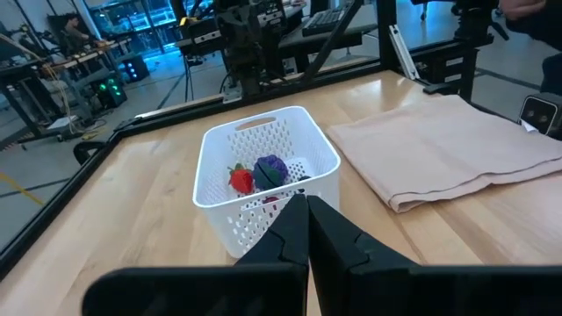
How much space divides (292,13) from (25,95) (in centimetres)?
371.3

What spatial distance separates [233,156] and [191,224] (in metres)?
0.116

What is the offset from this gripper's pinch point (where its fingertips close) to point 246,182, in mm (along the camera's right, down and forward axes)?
(-59, 11, 273)

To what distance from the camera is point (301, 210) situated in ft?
0.296

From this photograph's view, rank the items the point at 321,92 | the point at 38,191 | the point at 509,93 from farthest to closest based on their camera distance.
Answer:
the point at 38,191 > the point at 509,93 > the point at 321,92

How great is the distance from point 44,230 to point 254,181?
33.8 cm

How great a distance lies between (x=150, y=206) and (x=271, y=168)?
0.670 ft

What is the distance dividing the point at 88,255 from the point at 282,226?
38.8 cm

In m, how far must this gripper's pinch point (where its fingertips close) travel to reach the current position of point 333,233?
0.036

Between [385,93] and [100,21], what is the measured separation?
4.708m

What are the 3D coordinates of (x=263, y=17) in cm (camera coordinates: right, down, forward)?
(-3.8, -28.0, 55.3)

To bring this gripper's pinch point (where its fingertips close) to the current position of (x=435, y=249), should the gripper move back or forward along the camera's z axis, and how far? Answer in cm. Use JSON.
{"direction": "forward", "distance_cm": 14.7}

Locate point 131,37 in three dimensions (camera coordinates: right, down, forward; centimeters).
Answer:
(-226.7, -183.5, 420.4)

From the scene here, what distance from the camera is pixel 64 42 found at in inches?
137.37

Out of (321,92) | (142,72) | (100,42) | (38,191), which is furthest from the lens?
(142,72)

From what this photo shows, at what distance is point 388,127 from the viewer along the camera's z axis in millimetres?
453

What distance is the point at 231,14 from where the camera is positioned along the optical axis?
505mm

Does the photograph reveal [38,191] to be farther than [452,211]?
Yes

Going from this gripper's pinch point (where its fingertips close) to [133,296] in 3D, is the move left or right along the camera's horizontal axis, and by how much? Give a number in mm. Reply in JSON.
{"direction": "left", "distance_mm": 29}

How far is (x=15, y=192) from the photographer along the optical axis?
2.447 metres

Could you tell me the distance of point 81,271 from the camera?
1.107ft

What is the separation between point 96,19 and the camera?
390.5 cm

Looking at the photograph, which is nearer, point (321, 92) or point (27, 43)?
point (321, 92)

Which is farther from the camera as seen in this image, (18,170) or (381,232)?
(18,170)

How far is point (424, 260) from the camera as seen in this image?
250 mm

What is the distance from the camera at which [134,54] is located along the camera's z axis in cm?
432.2

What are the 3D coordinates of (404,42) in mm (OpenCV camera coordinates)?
(281, -272, 654)
